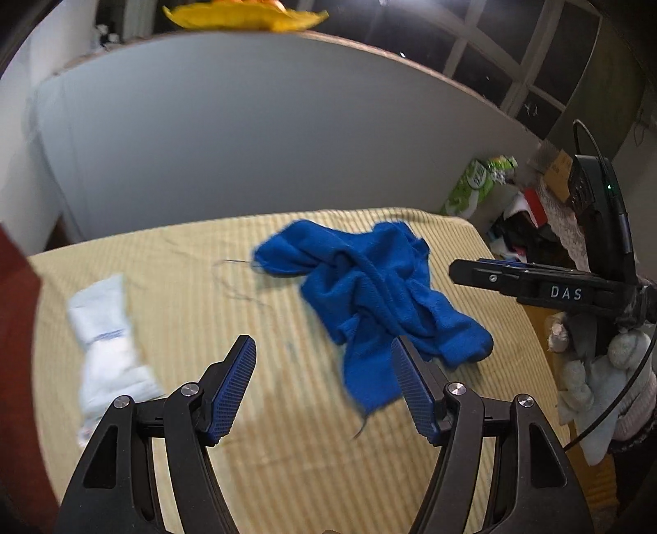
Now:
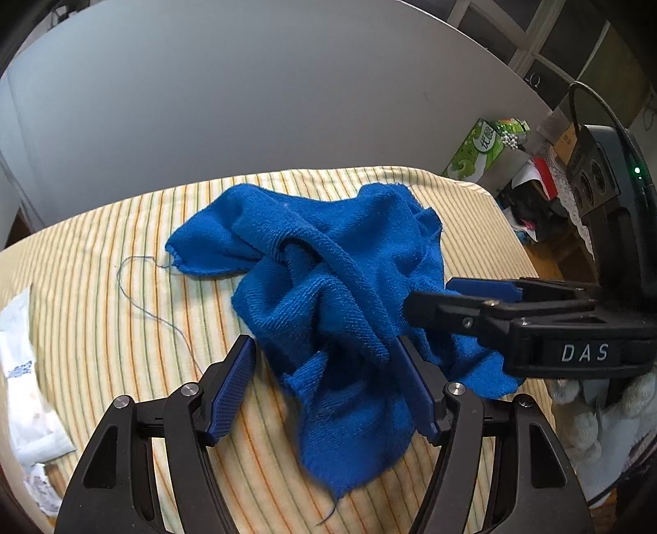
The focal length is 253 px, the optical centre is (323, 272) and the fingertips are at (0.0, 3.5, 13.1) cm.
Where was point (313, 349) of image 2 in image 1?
[350, 315]
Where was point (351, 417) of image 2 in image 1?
[374, 358]
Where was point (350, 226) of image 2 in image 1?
[369, 249]
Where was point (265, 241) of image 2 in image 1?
[325, 252]
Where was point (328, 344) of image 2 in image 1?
[359, 312]
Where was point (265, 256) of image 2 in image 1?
[322, 262]
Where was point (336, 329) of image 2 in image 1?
[364, 303]
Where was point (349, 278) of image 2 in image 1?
[372, 275]
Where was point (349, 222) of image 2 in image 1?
[368, 247]
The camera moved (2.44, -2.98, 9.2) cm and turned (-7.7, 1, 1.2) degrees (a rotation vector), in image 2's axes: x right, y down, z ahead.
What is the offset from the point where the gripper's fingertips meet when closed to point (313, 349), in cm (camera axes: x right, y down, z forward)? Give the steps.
Match in image 1: (350, 315)
Lens distortion: small
With the camera's turn undone = (350, 315) rotated by (7.7, -1, -1.2) degrees = (346, 280)
Parallax in y = 280 − 349 = -69 px
Pixels from centre = 280 − 272 = 8 px
Depth = (focal length × move down − pixels from centre × move ahead) / parallax = (253 × (-2.98) − 8 × 9.2) / (-69) = (-753.94 − 73.6) / (-69) = -827.54 / (-69) = 12.0 cm
Right of the camera ≈ -0.5 cm
Down from the camera ≈ 3.8 cm
Offset = (right, down, depth) − fingertips = (-0.5, 3.8, 12.0) − (0.0, 3.5, 13.1) = (-0.5, 0.3, -1.1) cm
Is that point where the fingertips would close? yes
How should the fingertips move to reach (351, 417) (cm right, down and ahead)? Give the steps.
Match in image 1: (374, 358)
Lens distortion: too large to triangulate
Estimated depth ≈ 11.2 cm
Right of the camera ≈ 1.4 cm
Down from the camera ≈ 7.3 cm
Offset = (right, down, depth) − fingertips = (1.4, 7.3, 11.2) − (0.0, 3.5, 13.1) = (1.4, 3.8, -1.9) cm
Is that point where the fingertips would close? no
